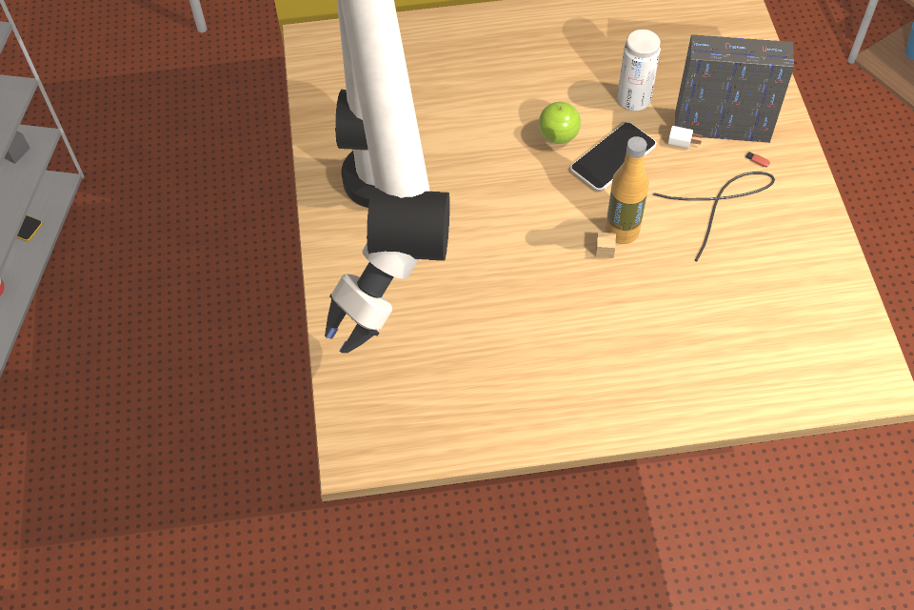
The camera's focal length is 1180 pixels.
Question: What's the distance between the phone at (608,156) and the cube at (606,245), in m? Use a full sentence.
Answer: In the real scene, the phone at (608,156) and the cube at (606,245) are separated by 0.21 m, point to point.

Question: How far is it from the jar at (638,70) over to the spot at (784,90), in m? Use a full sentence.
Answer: The estimated distance from the spot at (784,90) to the jar at (638,70) is 0.25 m.

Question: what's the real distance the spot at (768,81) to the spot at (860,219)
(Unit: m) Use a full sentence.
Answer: The Euclidean distance from the spot at (768,81) to the spot at (860,219) measures 1.21 m.

